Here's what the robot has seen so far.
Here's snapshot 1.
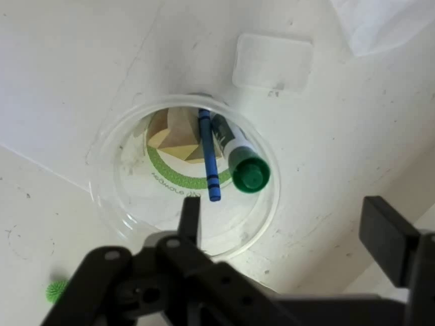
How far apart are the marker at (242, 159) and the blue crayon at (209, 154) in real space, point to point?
Looks like 78 mm.
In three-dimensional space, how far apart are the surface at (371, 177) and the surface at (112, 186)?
Estimated: 219 mm.
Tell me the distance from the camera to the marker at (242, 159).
172 mm or so.
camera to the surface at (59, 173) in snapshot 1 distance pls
About 307 mm from the camera.
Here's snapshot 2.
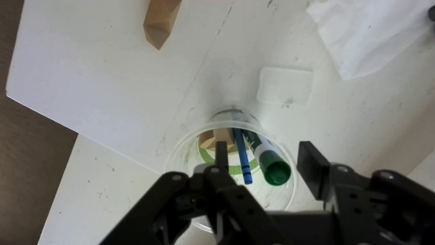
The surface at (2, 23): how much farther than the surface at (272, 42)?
Close to 899 mm.
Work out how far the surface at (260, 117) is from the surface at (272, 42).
My estimate is 80 mm.
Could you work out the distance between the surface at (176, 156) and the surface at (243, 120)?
96 mm or so.
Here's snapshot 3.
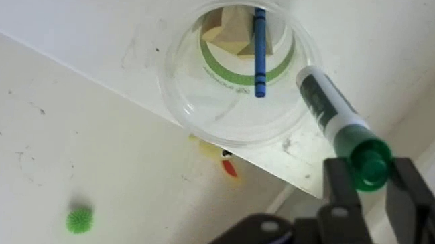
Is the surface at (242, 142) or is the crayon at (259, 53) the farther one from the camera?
The surface at (242, 142) sits farther back.
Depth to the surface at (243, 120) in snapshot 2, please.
It's roughly 259 mm from the lens.
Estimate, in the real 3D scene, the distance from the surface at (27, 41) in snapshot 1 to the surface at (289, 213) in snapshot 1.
I'd say 247 mm.
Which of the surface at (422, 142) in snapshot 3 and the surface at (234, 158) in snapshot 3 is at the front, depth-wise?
The surface at (422, 142) in snapshot 3 is closer to the camera.
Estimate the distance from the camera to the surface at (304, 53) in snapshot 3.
Its depth is about 391 mm.
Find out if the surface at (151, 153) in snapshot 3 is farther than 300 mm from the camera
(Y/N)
Y.
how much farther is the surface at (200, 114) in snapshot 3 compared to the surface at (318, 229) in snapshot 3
Depth difference is 310 mm.
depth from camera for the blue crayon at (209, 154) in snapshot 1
248 mm from the camera.
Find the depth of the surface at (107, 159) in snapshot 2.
Estimated at 562 mm.
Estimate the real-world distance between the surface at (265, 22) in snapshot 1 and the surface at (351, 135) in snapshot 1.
I get 112 mm.
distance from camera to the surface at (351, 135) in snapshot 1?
Somewhere near 293 mm.
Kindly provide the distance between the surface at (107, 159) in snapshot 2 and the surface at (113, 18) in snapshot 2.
That's roughly 394 mm.
